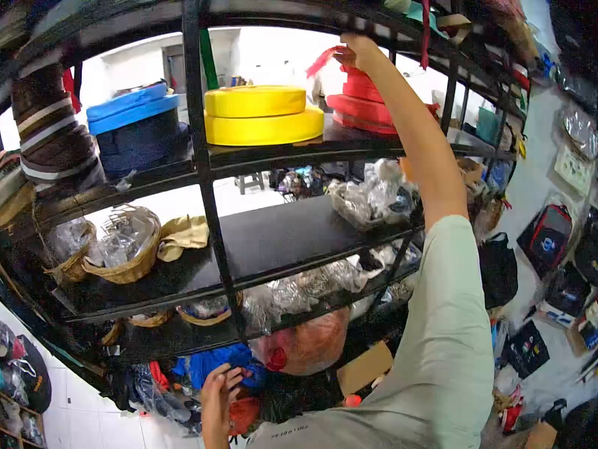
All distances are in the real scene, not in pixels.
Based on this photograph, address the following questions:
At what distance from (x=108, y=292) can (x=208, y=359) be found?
37.6 cm

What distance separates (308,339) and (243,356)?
9.13 inches

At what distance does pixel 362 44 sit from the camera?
291mm

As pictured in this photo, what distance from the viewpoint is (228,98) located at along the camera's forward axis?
0.304m

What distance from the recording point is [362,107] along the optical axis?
0.435 metres

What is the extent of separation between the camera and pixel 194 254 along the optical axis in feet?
1.606

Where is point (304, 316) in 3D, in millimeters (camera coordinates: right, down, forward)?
(21, 299, 709)

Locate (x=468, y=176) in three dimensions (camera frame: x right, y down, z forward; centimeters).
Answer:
(79.7, -23.0, 84.8)

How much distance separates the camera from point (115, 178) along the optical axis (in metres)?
0.244

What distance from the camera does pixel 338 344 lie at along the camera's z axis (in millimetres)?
805

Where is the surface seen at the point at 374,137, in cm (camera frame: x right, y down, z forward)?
(16.5, -18.8, 45.5)

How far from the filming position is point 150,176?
26.3 centimetres

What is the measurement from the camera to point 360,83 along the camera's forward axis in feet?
1.409

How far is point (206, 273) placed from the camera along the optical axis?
0.468 meters
